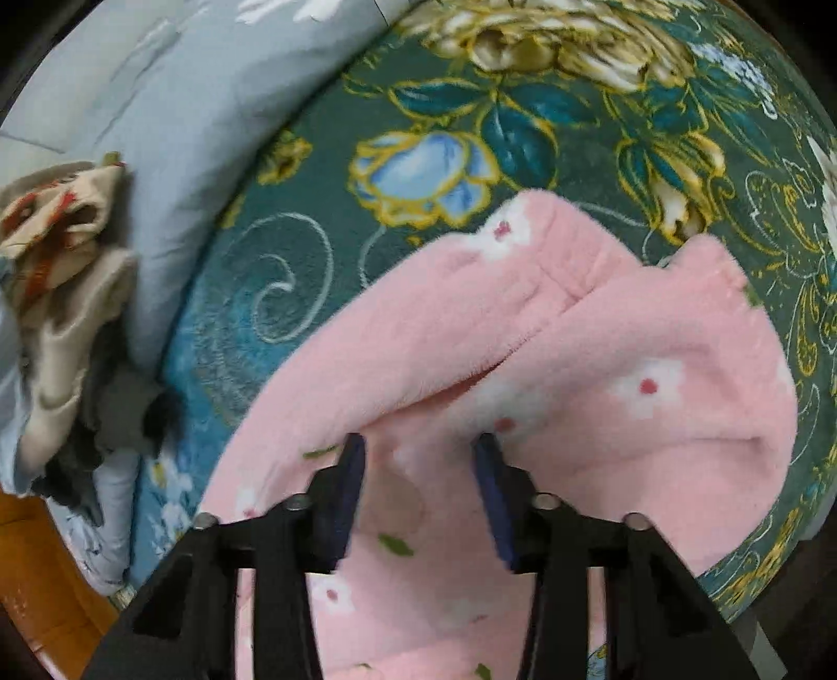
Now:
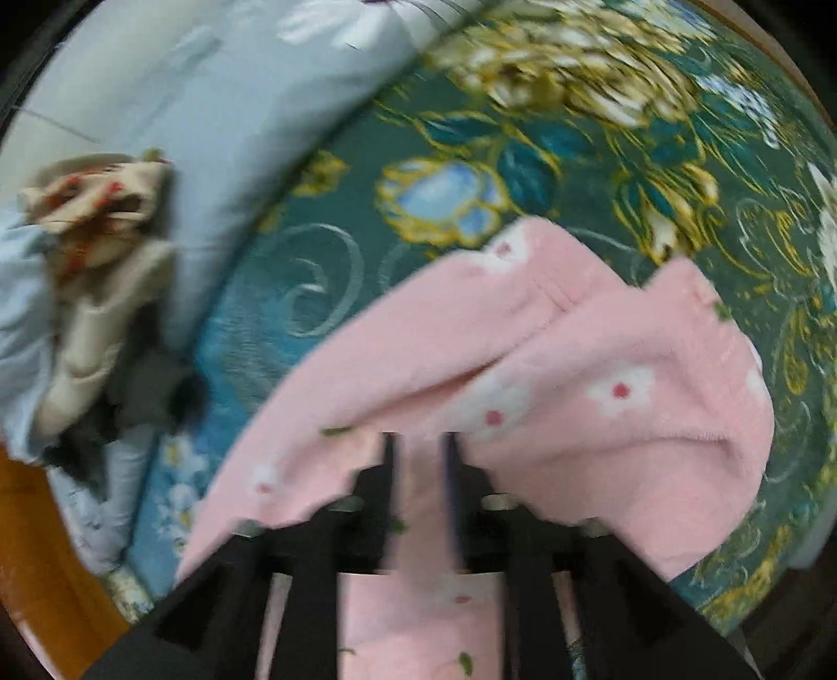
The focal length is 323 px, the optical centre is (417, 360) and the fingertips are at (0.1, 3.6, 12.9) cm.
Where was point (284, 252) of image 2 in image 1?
[249, 249]
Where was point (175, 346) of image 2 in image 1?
[144, 363]
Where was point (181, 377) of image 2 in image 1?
[153, 396]
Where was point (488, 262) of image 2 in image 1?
[486, 245]
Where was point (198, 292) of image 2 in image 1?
[161, 302]
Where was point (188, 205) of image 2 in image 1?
[145, 208]
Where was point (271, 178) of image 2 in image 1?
[231, 167]
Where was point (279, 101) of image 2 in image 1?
[236, 83]
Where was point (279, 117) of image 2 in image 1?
[236, 101]
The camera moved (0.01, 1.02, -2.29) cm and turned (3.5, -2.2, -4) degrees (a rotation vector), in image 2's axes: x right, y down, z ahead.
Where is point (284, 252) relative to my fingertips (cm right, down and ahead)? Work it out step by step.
Same point in image 1: (249, 249)
Lens distortion: too large to triangulate
Depth by eye ~ 20.6 cm
Right of the camera ~ -9.4 cm
Down from the camera ~ -7.6 cm
Offset = (right, down, depth) - fingertips = (-9.4, -7.6, 20.6) - (0.1, 3.6, 12.9) = (-9.5, -11.2, 7.7) cm
Between the fingers? no
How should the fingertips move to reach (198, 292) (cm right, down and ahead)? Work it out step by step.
Same point in image 1: (161, 302)
Lens distortion: too large to triangulate
Depth by eye ~ 20.2 cm
Right of the camera ~ -16.8 cm
Down from the camera ~ -5.3 cm
Offset = (right, down, depth) - fingertips = (-16.8, -5.3, 20.2) - (0.1, 3.6, 12.9) = (-16.9, -8.9, 7.3) cm
Between the fingers? no
